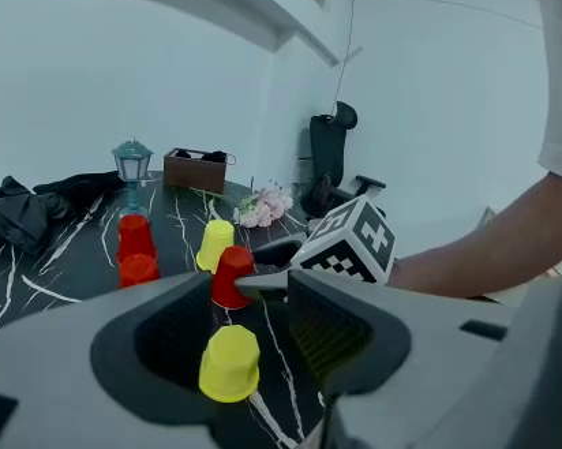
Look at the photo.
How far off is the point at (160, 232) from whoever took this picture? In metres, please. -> 0.405 m
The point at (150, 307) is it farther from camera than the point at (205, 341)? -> no
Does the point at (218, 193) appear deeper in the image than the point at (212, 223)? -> yes
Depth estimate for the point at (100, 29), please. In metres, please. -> 0.271 m
